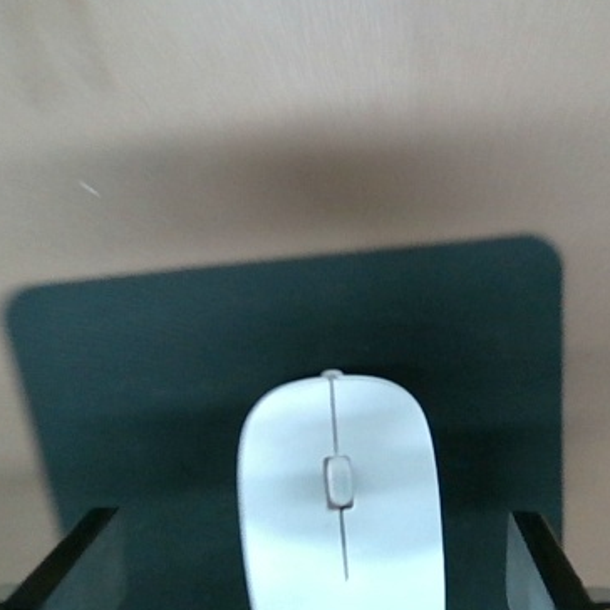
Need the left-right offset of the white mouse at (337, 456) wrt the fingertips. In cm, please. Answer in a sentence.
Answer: The horizontal offset in the image from the tool tip to the white mouse at (337, 456) is 0.4cm to the right.
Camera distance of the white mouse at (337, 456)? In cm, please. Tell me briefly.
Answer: The white mouse at (337, 456) sits 18.5cm from the camera.
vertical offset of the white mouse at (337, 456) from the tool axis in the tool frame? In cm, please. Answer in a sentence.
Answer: In the tool frame, the white mouse at (337, 456)'s up/down displacement from the approach line is 1.0cm up.
